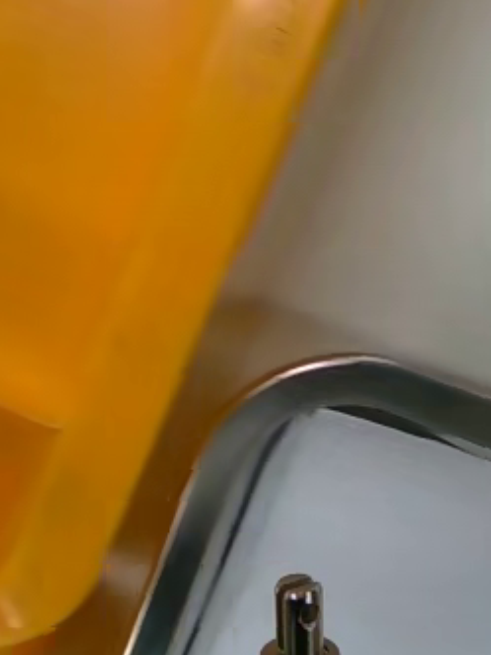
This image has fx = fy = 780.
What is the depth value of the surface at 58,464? 14.3 centimeters
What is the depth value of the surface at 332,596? 21.5 centimeters
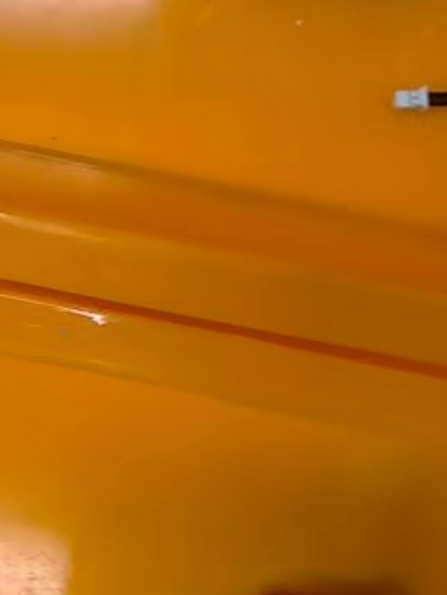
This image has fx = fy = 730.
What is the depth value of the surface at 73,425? 22.9 centimeters
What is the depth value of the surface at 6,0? 19.6 centimeters
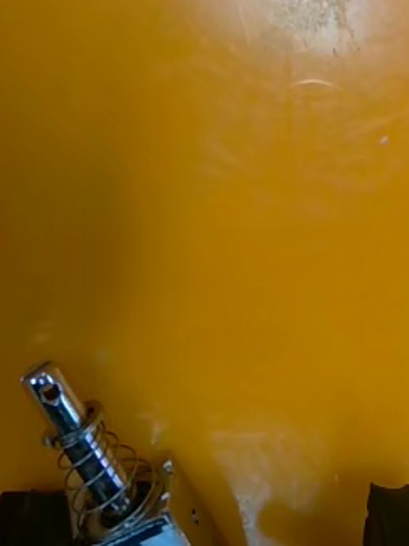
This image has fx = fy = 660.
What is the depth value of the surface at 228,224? 9.2 centimeters
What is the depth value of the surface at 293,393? 10.2 centimeters
